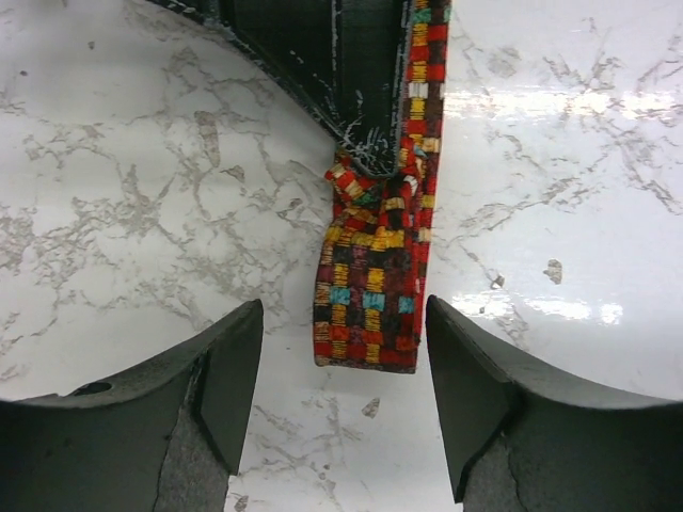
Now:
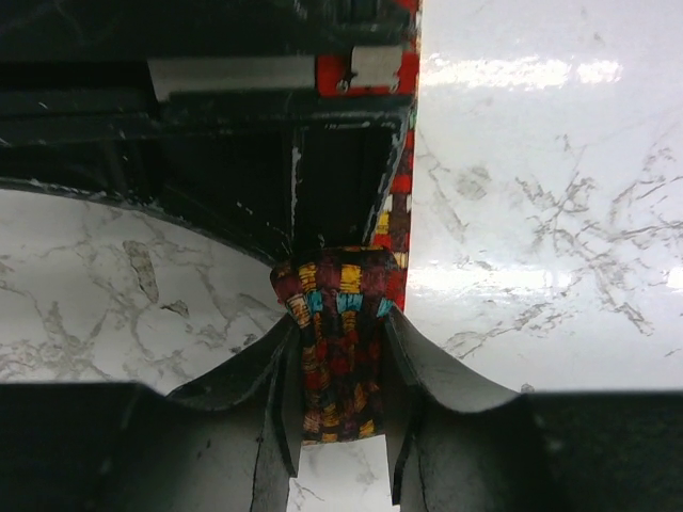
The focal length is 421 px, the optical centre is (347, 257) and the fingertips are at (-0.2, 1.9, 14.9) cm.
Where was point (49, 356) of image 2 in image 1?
[123, 214]
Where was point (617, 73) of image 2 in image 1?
out of view
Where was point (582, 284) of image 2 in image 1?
[608, 160]
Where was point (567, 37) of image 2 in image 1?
out of view
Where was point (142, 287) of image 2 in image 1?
[206, 153]
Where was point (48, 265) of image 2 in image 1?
[132, 131]
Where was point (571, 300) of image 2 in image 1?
[598, 176]
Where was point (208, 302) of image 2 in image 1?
[262, 167]
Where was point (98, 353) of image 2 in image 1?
[164, 213]
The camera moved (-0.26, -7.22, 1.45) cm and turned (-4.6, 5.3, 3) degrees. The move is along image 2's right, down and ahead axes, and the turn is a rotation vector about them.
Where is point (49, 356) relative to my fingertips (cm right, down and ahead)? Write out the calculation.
Match in image 1: (123, 214)
Lens distortion: small
Corrected for the turn = (123, 214) rotated by (4.6, -5.3, -3) degrees = (64, 190)
Shift in y = 190 - 356 = -166 px
Pixels from centre = 190 - 257 = -67 px
Depth = (focal length × move down - pixels from centre × move ahead) / shift = (421 × (-7.22) - (-67) × 1.45) / (-166) = (-3039.62 - (-97.15)) / (-166) = -2942.47 / (-166) = 17.7 cm
Right of the camera ≈ -12.7 cm
Down from the camera ≈ 4.2 cm
Offset = (right, down, depth) - fingertips = (-12.7, 4.2, 17.7) - (-0.2, 1.9, 14.9) = (-12.5, 2.3, 2.8) cm
Would closing now pinch that exact spot? no
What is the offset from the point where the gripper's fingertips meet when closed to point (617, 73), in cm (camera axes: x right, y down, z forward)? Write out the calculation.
Match in image 1: out of view, so can't triangulate
Estimated depth ≈ 15.3 cm
Right of the camera ≈ 10.0 cm
Down from the camera ≈ -6.8 cm
Offset = (right, down, depth) - fingertips = (10.0, -6.8, 15.3) - (-0.2, 1.9, 14.9) = (10.2, -8.7, 0.4) cm
Would closing now pinch that exact spot? no
